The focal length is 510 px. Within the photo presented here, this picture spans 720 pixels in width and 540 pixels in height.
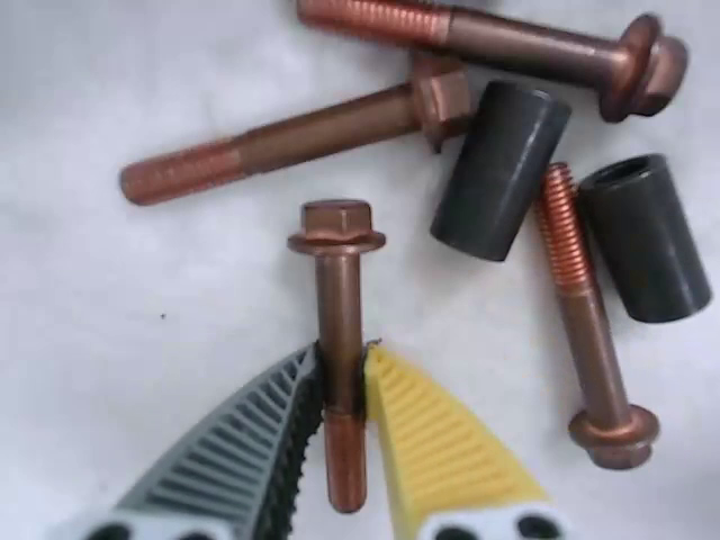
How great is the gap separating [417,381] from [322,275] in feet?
0.099

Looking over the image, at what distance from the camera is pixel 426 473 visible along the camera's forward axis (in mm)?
86

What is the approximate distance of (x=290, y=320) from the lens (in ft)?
0.409

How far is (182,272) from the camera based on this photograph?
12.2cm

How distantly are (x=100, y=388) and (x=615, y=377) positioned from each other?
0.410 ft

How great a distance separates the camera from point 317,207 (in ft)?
0.344

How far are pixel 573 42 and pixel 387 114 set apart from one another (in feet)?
0.121

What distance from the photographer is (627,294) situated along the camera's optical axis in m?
0.112

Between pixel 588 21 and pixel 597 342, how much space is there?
7.0cm

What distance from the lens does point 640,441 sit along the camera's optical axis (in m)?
0.117

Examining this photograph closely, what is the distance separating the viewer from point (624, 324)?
4.90 inches

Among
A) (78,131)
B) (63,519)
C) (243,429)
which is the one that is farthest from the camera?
(63,519)

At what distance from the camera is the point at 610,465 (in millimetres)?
121

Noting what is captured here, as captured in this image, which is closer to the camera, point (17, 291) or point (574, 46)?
point (574, 46)

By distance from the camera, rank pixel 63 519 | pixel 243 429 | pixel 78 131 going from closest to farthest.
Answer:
pixel 243 429, pixel 78 131, pixel 63 519

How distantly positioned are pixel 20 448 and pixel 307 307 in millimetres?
85

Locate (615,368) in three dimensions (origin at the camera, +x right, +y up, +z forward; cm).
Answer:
(5.8, -2.2, 11.7)

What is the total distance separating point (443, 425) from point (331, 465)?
0.037 metres

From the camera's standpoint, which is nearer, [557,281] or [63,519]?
[557,281]

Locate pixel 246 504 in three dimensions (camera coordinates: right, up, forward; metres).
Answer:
(-0.018, -0.036, 0.079)

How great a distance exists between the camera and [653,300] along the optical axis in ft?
0.356

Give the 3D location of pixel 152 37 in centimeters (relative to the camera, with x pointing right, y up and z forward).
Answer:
(-4.5, 5.0, 10.9)

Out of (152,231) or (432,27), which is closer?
(432,27)
